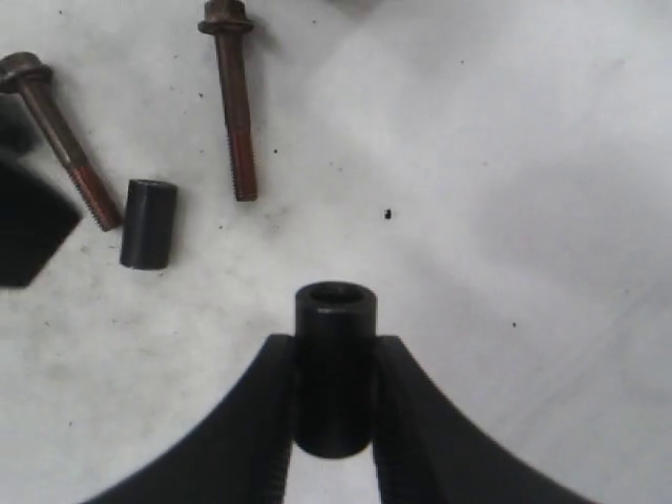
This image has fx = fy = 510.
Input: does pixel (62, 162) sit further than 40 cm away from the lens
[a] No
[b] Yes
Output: a
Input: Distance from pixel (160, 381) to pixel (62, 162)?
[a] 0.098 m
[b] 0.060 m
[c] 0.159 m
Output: a
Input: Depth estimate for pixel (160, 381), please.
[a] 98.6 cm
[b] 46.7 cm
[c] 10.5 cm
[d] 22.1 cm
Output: d
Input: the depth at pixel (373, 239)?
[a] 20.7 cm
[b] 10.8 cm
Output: a
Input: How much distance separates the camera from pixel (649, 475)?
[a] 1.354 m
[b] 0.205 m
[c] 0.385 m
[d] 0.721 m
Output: b
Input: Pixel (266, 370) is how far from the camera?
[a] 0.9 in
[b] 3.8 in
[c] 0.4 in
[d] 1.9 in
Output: b
